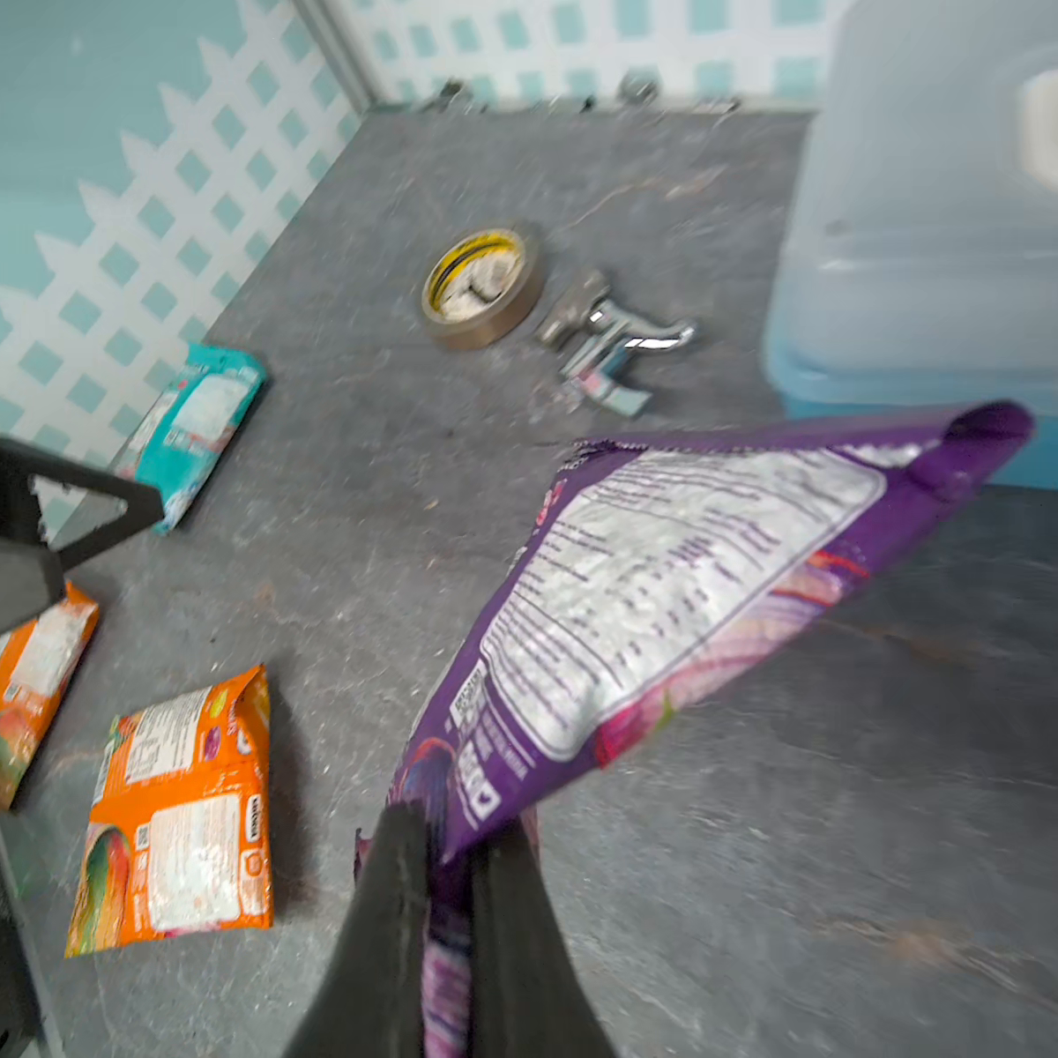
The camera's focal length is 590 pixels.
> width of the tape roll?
approximately 3.8 in
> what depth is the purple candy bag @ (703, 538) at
approximately 3.6 in
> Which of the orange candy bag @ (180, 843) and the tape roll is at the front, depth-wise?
the orange candy bag
